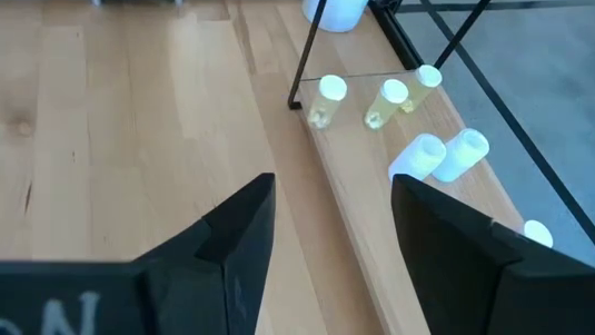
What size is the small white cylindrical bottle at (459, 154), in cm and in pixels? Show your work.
Real size ≈ 6.6 cm
Edge pixels: (433, 176), (483, 135)
Size in the image = √((483 - 433)² + (176 - 135)²) = 65 px
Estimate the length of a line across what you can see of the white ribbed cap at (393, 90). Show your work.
Real size ≈ 2.8 cm
Edge pixels: (385, 82), (404, 101)
Size in the image = √((404 - 385)² + (101 - 82)²) = 27 px
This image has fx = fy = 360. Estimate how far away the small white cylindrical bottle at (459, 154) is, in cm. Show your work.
Distance from the camera = focal length · real size / size in the image = 360 · 6.6 / 65 = 36.6 cm
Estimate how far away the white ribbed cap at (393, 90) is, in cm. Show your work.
Distance from the camera = focal length · real size / size in the image = 360 · 2.8 / 27 = 37.3 cm
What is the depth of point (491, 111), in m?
1.801
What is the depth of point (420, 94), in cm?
40.5
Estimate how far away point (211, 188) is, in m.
0.377
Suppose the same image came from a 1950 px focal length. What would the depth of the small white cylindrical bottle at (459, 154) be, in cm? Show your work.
Distance from the camera = focal length · real size / size in the image = 1950 · 6.6 / 65 = 198.0 cm
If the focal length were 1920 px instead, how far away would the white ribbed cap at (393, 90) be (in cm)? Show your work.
Distance from the camera = focal length · real size / size in the image = 1920 · 2.8 / 27 = 199.1 cm
